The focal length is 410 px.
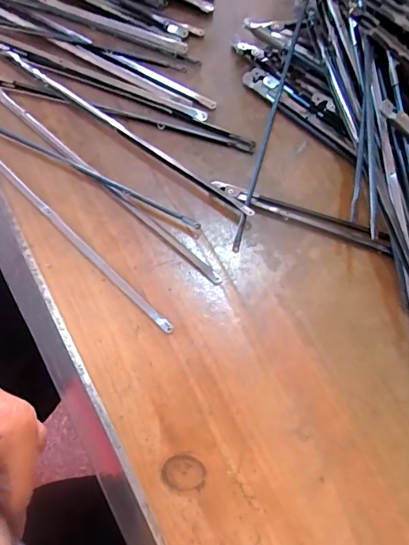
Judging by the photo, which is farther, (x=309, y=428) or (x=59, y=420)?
(x=59, y=420)

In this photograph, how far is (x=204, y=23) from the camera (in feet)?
0.867

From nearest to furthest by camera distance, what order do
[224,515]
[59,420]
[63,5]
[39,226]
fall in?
[224,515] → [39,226] → [63,5] → [59,420]

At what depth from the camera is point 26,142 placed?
0.237 meters

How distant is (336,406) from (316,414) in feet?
0.035

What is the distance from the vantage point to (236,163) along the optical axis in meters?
0.237

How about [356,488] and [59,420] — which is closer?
[356,488]

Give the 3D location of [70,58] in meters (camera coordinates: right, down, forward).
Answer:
(-0.080, -0.127, 0.250)

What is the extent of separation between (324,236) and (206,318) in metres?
0.079

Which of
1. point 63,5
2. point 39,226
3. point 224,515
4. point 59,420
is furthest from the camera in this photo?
point 59,420

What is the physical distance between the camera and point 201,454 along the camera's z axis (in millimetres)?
198

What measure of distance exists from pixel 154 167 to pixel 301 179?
84 millimetres

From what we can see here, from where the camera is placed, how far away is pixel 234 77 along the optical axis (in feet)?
0.835

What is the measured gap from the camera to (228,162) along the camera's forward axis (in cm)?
23.8

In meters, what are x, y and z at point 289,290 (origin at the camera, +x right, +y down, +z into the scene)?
(0.045, 0.010, 0.218)

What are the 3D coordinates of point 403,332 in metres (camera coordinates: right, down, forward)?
(0.104, 0.032, 0.214)

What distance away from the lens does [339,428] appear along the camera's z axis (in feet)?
0.655

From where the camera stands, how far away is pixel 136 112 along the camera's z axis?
246mm

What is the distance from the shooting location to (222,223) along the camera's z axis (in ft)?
0.750

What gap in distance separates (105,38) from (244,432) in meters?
0.239

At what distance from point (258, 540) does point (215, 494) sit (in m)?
0.028

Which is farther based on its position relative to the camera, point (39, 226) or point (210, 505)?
point (39, 226)

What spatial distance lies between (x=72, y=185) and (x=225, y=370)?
133 mm
